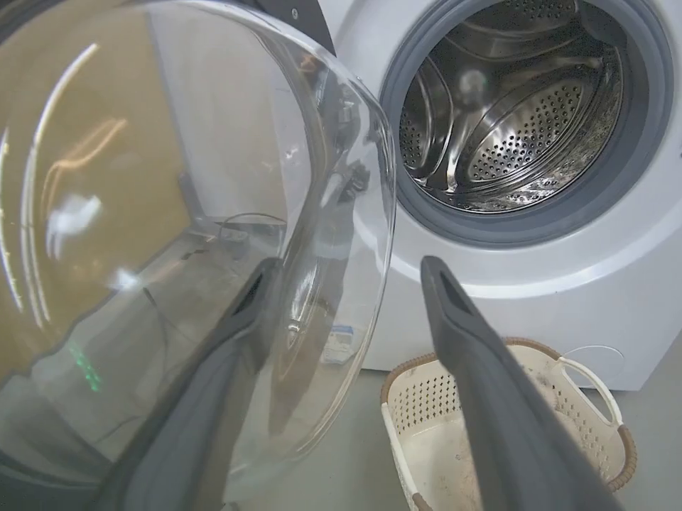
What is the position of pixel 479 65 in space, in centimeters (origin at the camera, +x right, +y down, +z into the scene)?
(29.2, -40.2, 70.3)

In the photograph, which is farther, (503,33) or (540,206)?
(503,33)

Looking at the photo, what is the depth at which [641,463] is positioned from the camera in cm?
52.9

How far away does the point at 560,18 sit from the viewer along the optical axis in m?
0.585

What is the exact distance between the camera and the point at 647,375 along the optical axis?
1.888 feet

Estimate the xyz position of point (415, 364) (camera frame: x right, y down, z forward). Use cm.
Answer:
(11.6, 17.1, 54.4)

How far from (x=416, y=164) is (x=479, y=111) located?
183 millimetres

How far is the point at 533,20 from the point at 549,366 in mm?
627

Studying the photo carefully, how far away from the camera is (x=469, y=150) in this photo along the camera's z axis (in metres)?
0.803

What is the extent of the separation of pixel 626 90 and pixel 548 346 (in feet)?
1.265

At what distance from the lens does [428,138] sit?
2.648 ft

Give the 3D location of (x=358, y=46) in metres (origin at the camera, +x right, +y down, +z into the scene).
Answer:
(0.020, -0.243, 0.395)

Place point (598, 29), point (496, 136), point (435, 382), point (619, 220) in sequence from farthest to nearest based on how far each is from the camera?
point (496, 136), point (435, 382), point (619, 220), point (598, 29)

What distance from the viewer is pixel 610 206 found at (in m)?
0.440

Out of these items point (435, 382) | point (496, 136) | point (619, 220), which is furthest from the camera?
point (496, 136)

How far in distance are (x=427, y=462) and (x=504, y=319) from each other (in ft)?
0.875

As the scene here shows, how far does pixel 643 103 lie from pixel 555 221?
17.3 cm

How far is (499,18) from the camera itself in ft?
2.009

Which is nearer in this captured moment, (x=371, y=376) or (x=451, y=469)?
(x=451, y=469)

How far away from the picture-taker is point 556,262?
1.638 ft

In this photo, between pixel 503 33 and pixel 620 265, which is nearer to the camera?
pixel 620 265

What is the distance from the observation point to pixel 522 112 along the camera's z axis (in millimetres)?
727

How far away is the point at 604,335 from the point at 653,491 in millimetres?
247
